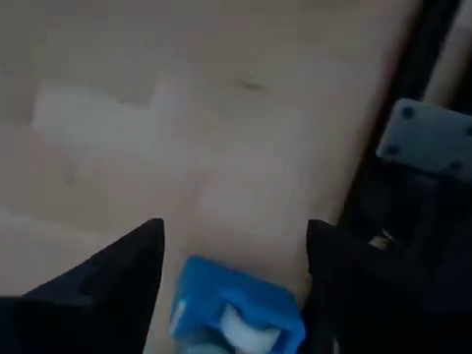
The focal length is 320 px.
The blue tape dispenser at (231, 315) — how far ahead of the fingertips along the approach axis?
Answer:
That'd be 115 millimeters.
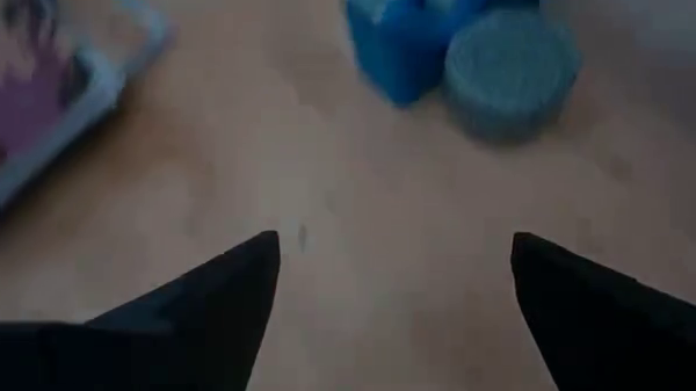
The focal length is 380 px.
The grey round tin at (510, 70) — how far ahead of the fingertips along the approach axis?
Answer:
That'd be 98 millimeters.
